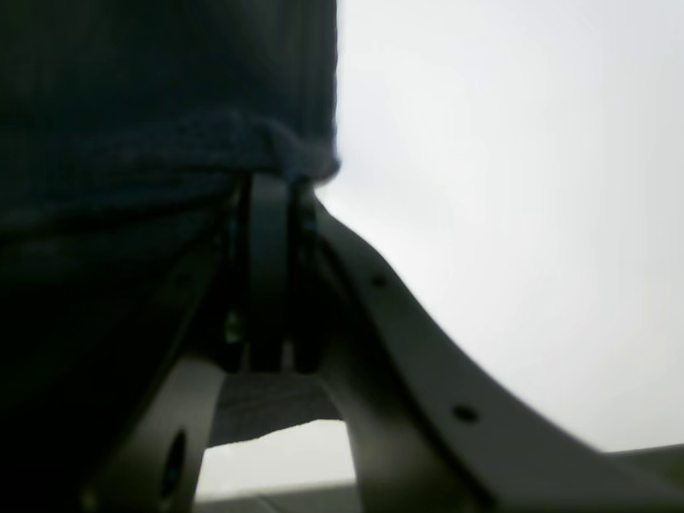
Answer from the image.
What's the as-the-crow-flies distance from pixel (462, 292) to pixel (621, 59)?
[1] 9.3 inches
[2] 5.5 inches
[3] 3.3 inches
[2]
camera to pixel (479, 267) distance pls
[1] 10.3 inches
[2] 5.9 inches
[3] 31.4 inches
[4] 18.0 inches
[1]
Can you tell me which is farther away, pixel (624, 348) or pixel (562, 88)?
[1] pixel (562, 88)
[2] pixel (624, 348)
[2]
Pixel (462, 292) is less than 5 inches from camera, true?
[1] No
[2] Yes
[1]
Pixel (479, 267) from pixel (562, 88), distance?
[1] 7.3 inches
[2] 3.9 inches
[2]
From this vantage point, how far off is pixel (637, 118)?
[1] 18.2 inches
[2] 10.1 inches
[3] 32.8 inches
[2]
I want to know how far pixel (637, 118) is from pixel (624, 348).
[1] 5.1 inches
[2] 2.4 inches
[1]
How far is pixel (619, 164) from me, looking through this camera?
[1] 40.8 inches
[2] 5.2 inches
[3] 20.5 inches
[4] 10.3 inches
[4]
